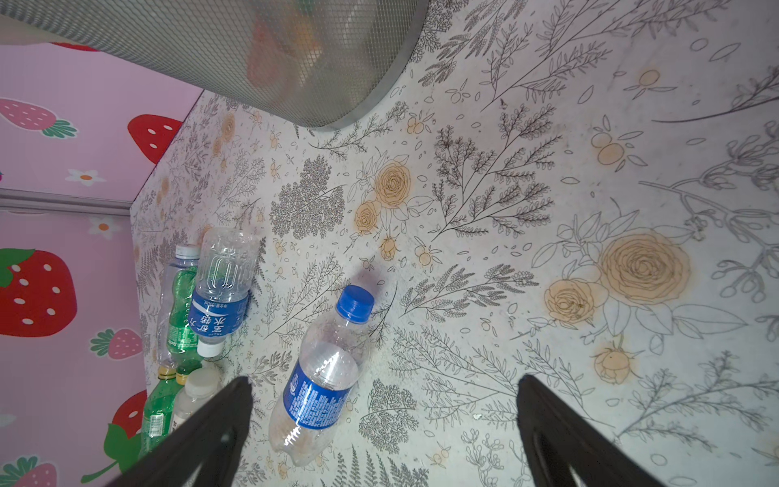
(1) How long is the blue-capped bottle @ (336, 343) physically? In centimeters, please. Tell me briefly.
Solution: close to 15.1 cm
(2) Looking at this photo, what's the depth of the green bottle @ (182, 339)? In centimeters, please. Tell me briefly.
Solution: Maybe 38.0 cm.
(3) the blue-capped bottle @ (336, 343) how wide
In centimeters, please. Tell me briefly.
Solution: I'd put it at 5.1 cm.
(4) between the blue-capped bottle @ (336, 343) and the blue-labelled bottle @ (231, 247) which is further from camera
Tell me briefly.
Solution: The blue-labelled bottle sits farther back.
